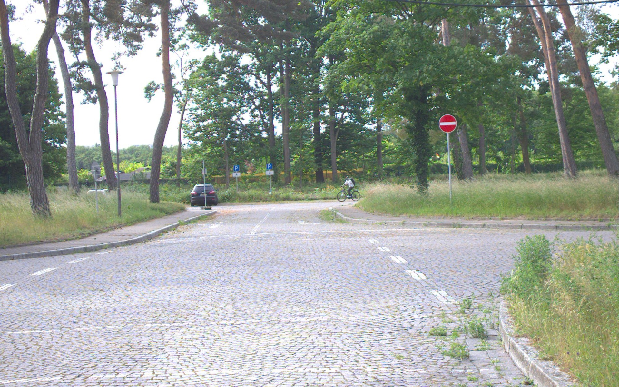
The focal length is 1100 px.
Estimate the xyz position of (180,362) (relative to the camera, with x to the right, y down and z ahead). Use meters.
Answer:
(-1.06, 1.42, 9.19)

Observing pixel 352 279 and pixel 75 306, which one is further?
pixel 352 279

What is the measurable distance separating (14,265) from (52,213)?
12.5m

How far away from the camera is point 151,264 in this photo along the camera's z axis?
20.1m

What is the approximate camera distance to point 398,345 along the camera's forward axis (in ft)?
32.3

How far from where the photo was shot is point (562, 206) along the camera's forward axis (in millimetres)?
32110

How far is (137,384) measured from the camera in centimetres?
829

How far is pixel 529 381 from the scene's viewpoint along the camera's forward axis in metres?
8.23

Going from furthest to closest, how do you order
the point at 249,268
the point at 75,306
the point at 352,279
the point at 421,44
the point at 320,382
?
the point at 421,44, the point at 249,268, the point at 352,279, the point at 75,306, the point at 320,382

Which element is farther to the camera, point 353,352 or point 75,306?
point 75,306

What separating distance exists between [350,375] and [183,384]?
4.19ft

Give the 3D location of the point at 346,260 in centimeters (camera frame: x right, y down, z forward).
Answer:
(69, 124, 1951)

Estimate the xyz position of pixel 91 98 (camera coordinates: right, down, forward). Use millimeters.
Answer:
(-9374, -3918, 47872)

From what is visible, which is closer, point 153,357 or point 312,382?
point 312,382

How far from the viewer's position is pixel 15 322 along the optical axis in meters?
12.5

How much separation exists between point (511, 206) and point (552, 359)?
84.4 ft

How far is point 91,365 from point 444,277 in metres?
7.76

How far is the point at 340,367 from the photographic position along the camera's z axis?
8834 mm

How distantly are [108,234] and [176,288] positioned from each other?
57.5 ft

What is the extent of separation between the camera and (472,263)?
1805 cm

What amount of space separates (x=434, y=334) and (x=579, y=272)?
1.48 metres

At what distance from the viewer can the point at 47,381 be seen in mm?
8596

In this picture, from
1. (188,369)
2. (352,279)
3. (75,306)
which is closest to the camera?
(188,369)
